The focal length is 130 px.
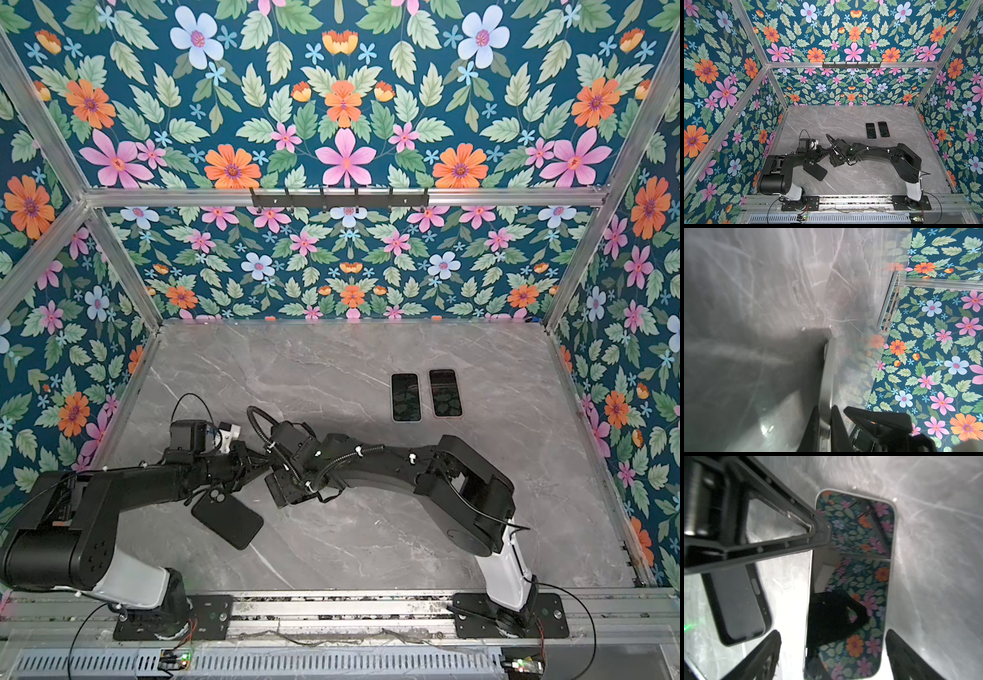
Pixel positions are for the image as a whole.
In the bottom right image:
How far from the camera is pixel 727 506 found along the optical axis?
67mm

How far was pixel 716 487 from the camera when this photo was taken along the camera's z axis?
6.2cm

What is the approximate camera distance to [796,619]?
143 mm

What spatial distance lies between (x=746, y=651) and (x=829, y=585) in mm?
139

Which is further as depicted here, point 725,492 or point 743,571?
point 743,571

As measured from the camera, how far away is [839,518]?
0.12m

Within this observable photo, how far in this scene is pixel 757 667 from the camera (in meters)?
0.07

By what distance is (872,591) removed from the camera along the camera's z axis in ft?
0.40

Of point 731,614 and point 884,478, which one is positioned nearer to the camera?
point 884,478

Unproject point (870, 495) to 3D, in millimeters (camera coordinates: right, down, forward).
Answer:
(35, -66, 121)

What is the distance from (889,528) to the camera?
4.64 inches

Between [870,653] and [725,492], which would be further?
[870,653]

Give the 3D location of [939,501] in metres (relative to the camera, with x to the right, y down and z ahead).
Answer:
(0.092, -0.054, 0.110)

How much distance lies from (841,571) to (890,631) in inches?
2.41

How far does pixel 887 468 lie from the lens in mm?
117

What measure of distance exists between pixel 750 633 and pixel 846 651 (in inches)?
4.76

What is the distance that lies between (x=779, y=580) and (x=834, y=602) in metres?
0.07

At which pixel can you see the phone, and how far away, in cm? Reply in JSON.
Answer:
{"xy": [857, 575], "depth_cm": 12.4}
